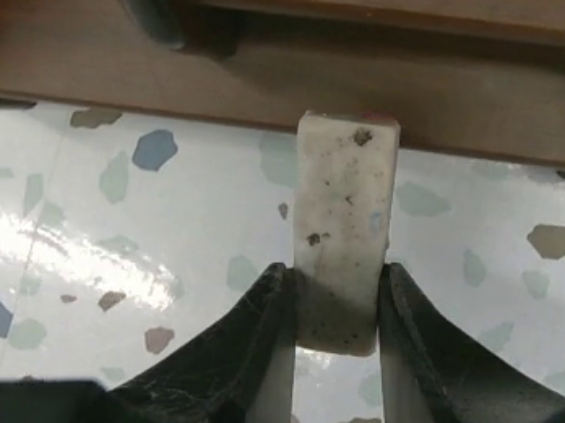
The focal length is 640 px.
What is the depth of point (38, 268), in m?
0.215
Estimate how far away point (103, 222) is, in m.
0.211
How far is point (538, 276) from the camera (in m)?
0.201
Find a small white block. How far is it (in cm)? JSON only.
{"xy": [346, 154], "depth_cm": 13.3}
